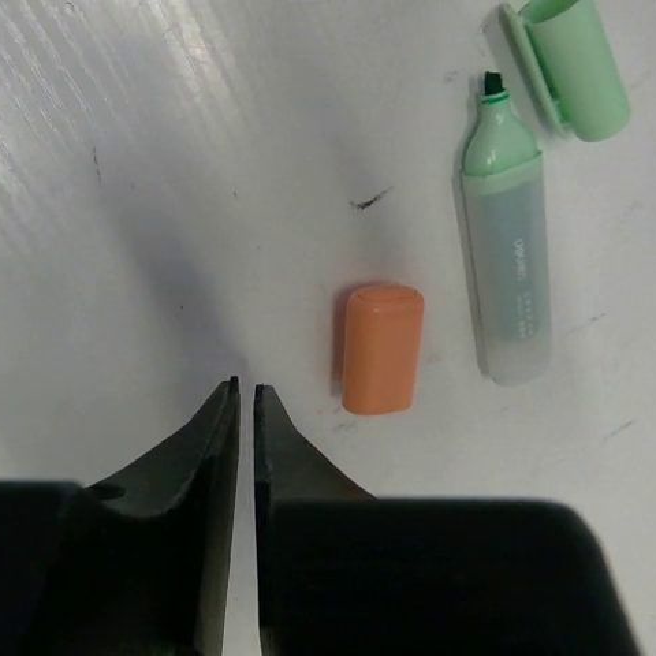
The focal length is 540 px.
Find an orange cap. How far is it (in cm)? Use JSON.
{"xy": [380, 349], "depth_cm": 16.1}
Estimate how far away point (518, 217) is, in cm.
15.8
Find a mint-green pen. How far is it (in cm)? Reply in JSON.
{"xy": [506, 261], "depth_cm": 16.5}
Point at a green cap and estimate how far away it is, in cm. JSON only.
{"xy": [571, 62], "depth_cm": 13.6}
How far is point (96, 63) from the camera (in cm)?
12.6
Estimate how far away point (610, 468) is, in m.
0.24
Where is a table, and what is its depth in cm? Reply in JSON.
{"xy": [40, 205], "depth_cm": 13.6}
